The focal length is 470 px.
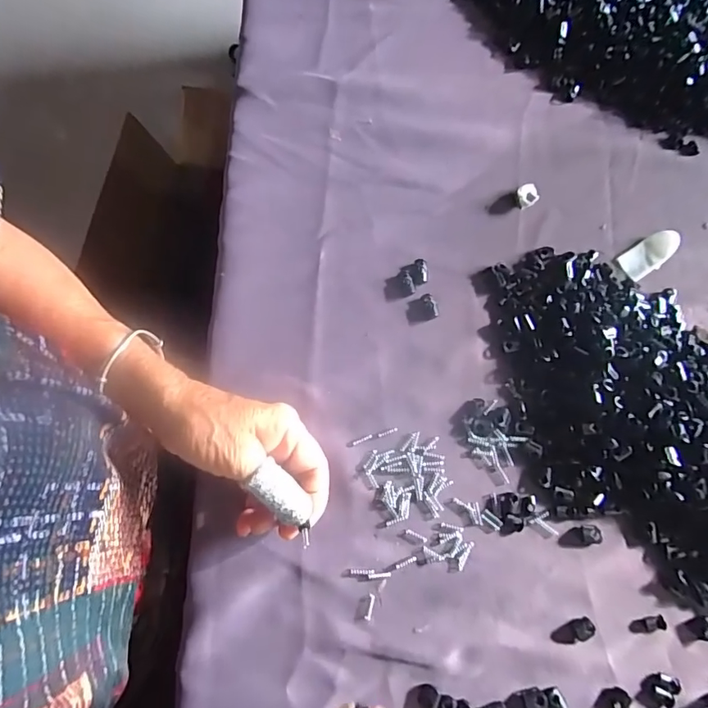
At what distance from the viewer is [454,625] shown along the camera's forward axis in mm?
321

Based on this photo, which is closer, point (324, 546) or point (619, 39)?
point (324, 546)

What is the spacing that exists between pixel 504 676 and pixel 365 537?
127mm

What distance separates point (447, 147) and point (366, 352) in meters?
0.21

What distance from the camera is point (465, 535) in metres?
0.34

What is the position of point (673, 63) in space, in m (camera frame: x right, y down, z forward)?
(0.295, -0.269, 0.439)

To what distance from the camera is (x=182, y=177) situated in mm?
753

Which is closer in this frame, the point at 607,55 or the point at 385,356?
the point at 385,356

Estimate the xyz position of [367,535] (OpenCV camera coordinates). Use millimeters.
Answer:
(10, 129, 337)

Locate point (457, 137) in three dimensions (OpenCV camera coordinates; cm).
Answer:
(9.7, -20.3, 44.4)

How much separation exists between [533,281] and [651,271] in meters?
0.11

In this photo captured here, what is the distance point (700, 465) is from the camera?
0.33m

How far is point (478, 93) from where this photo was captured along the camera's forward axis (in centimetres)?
45.8

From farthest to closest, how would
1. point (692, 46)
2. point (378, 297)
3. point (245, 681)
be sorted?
point (692, 46)
point (378, 297)
point (245, 681)

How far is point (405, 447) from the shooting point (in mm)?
356

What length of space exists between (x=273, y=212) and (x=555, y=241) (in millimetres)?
245

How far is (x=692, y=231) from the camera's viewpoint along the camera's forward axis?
0.43m

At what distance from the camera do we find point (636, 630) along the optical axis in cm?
32.8

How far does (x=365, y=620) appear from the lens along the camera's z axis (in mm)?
321

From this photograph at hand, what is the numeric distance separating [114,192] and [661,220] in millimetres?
734

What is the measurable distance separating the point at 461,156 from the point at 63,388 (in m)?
0.37

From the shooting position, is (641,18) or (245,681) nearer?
(245,681)

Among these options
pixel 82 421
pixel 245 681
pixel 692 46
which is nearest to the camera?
pixel 82 421
